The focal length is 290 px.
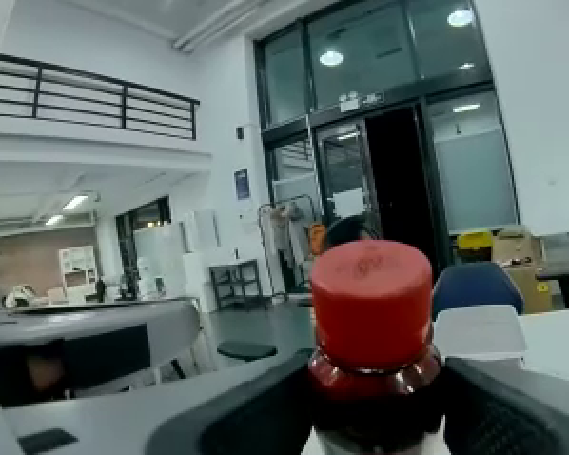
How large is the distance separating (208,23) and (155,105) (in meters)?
1.553

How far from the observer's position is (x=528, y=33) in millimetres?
2021

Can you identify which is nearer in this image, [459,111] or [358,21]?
[459,111]

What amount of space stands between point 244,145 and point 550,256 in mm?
4279

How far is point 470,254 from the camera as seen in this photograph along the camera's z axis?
266.8cm

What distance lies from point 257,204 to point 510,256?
342.8cm

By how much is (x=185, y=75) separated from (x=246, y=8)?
160.6cm

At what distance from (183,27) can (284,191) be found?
11.297 ft

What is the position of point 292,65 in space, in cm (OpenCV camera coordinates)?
(0.2, -257.0, 431.4)

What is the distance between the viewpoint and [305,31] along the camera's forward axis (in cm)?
410.0

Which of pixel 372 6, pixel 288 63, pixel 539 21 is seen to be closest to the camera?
pixel 539 21

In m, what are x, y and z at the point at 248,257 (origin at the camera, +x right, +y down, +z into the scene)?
(-0.563, 0.467, 4.602)

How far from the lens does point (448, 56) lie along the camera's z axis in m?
2.853

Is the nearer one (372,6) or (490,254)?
(490,254)

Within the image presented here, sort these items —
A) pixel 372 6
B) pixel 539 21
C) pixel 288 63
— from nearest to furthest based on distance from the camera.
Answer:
pixel 539 21 → pixel 372 6 → pixel 288 63

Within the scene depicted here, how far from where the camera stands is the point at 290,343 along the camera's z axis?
114.97 inches

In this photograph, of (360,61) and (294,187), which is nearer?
(360,61)

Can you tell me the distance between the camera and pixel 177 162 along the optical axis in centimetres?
456.4

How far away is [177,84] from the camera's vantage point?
480.4 centimetres

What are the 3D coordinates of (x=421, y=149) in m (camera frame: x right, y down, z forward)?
(1.620, -0.970, 3.129)

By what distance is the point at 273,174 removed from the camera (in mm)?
4628

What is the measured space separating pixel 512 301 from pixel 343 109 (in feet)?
10.975

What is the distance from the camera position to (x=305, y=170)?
4.274 meters
